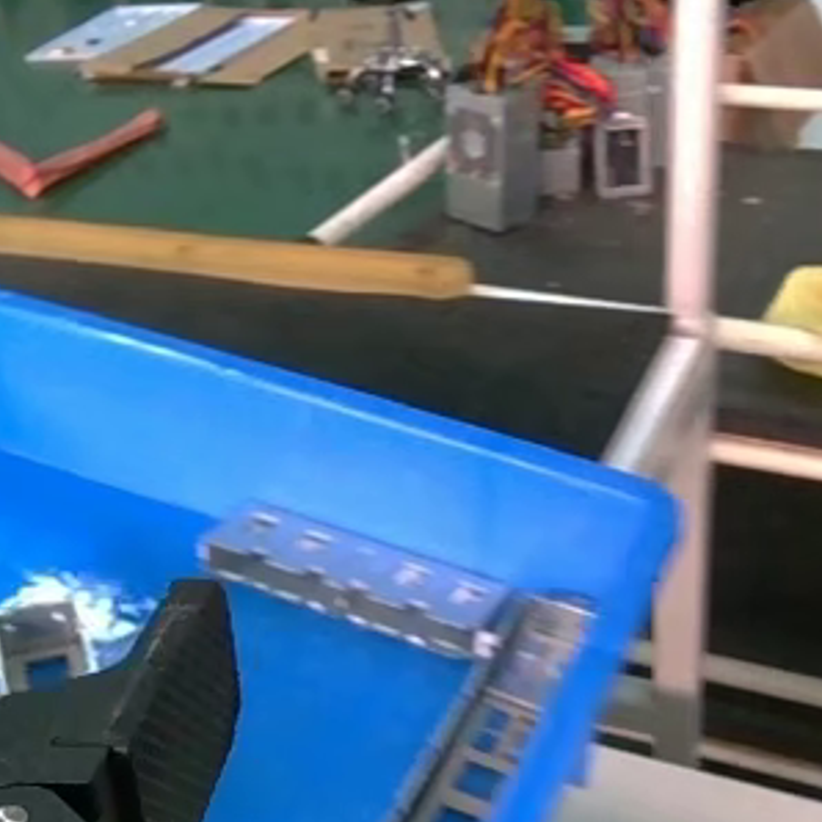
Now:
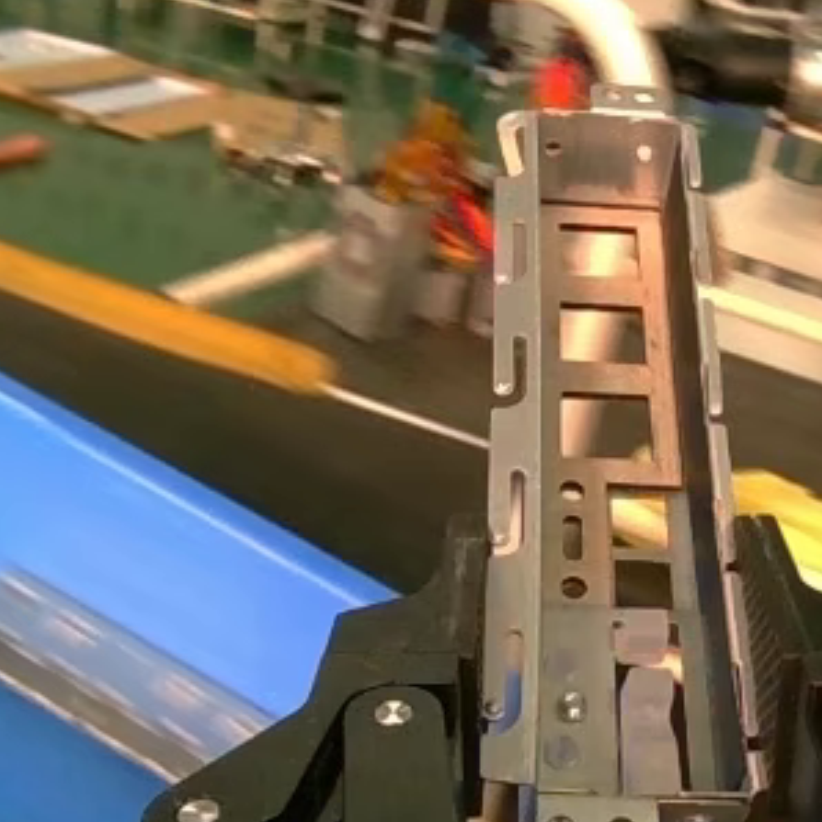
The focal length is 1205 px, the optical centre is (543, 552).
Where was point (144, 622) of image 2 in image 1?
[367, 523]
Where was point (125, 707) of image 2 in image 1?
[369, 593]
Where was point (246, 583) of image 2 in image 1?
[441, 473]
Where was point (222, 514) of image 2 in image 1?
[408, 421]
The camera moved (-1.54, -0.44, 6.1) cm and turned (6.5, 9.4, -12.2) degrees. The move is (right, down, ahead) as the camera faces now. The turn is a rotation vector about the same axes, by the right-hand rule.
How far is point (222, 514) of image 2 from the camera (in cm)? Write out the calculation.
Match in image 1: (408, 421)
Lens distortion: small
Without the rotation = (408, 421) rotated by (-6.5, -9.4, 12.2) degrees = (223, 508)
Parallax in y = 508 - 514 = -6 px, too small to triangulate
Estimated depth ≈ 36.2 cm
